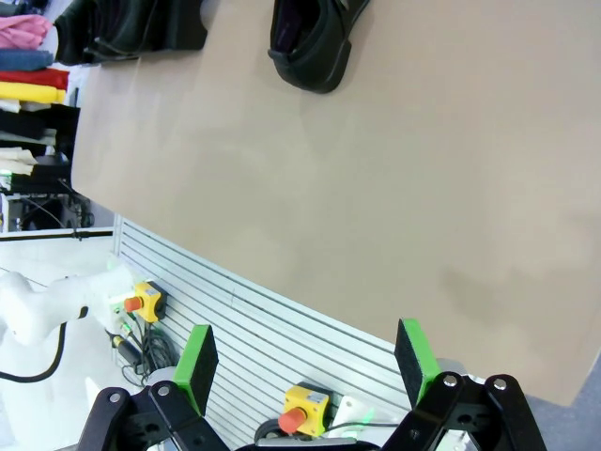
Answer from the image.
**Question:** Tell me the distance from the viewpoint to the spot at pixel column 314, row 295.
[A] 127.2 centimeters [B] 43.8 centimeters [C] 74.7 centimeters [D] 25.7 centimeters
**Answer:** B

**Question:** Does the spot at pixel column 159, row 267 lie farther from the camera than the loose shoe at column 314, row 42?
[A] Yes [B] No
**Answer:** A

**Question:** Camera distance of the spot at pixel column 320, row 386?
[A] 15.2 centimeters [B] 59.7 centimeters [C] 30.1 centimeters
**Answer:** B

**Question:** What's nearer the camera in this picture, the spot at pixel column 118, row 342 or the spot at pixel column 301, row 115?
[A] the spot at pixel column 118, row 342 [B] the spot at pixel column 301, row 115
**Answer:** B

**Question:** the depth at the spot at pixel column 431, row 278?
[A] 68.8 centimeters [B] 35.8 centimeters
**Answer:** B

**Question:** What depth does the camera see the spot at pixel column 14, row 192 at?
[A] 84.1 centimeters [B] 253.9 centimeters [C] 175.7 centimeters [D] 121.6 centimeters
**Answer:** C

